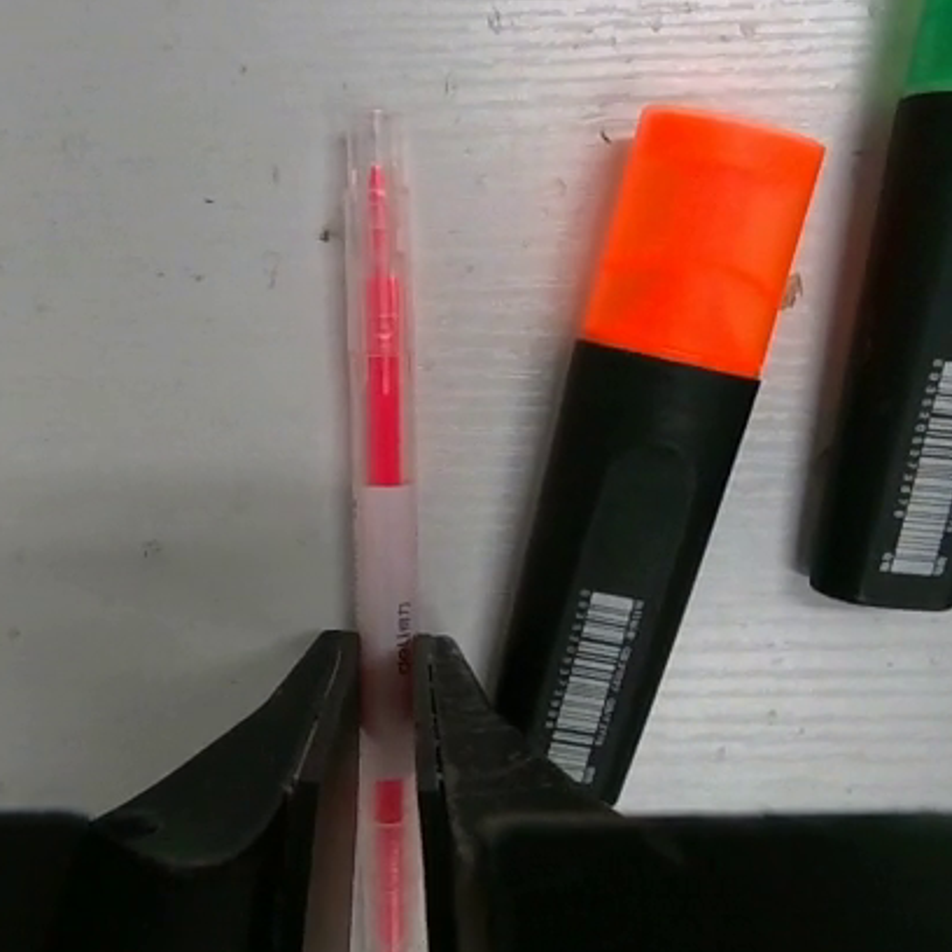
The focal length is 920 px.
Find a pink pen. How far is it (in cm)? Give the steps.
Location: (374, 199)
Opposite edges: (354, 577), (417, 575)
Size in the image = sqrt((417 - 354)^2 + (577 - 575)^2) = 63 px
Real size ≈ 1.0 cm
Distance = focal length * real size / size in the image = 920 * 1.0 / 63 = 14.6 cm
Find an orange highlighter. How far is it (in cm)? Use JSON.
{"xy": [715, 190], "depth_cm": 12.1}
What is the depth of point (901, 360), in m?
0.13
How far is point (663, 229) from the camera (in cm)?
12.4
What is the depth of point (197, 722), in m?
0.15
